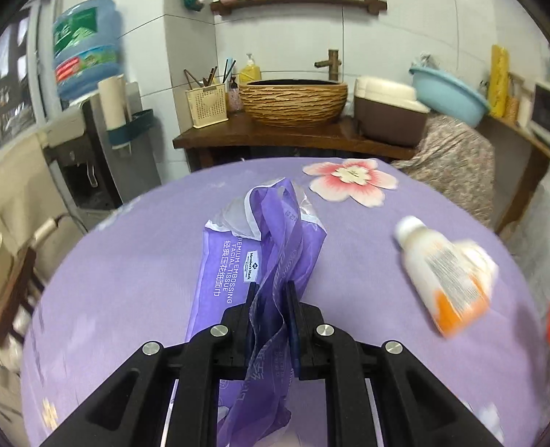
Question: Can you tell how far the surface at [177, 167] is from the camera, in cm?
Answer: Approximately 83.0 centimetres

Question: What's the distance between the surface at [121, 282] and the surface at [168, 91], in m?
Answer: Approximately 0.697 metres

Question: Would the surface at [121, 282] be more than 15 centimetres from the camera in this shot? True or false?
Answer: True

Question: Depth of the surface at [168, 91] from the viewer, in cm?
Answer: Approximately 62.2 centimetres

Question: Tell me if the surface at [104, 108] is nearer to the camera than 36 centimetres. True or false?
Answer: False

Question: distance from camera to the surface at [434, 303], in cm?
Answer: Approximately 16.2 centimetres

